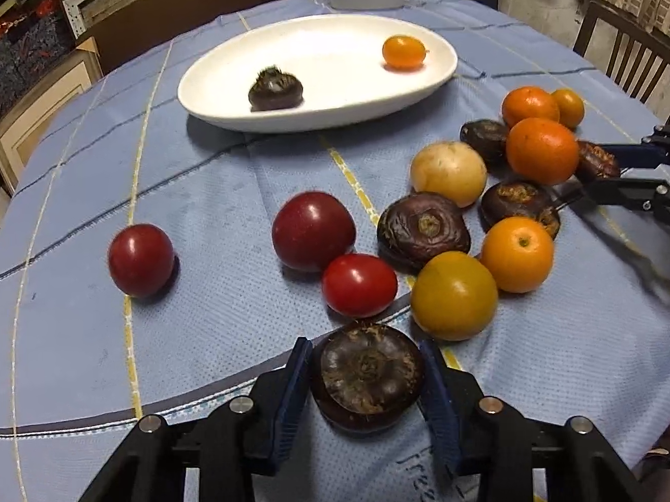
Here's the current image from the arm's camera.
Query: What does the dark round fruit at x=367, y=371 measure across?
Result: 0.04 m.
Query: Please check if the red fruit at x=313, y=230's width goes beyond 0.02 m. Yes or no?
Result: Yes.
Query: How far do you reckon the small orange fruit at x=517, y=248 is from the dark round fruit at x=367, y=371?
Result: 0.08 m.
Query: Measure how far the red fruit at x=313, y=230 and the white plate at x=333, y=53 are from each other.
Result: 0.26 m.
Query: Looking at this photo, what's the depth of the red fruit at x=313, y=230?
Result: 0.13 m.
